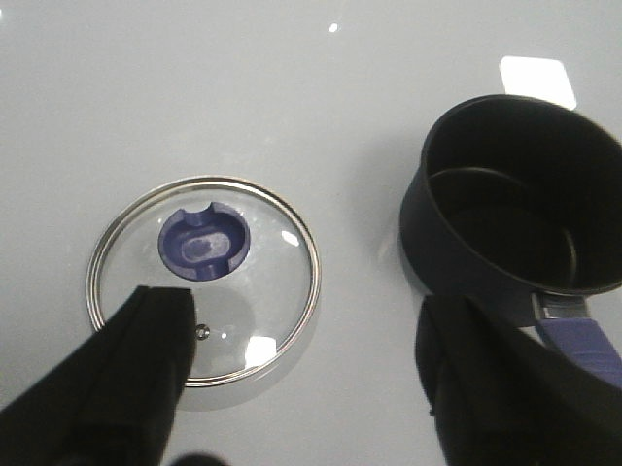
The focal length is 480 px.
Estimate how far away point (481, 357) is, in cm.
9.3
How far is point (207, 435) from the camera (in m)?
0.313
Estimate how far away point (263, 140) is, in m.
0.448
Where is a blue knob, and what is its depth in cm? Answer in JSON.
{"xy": [204, 245], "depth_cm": 32.8}
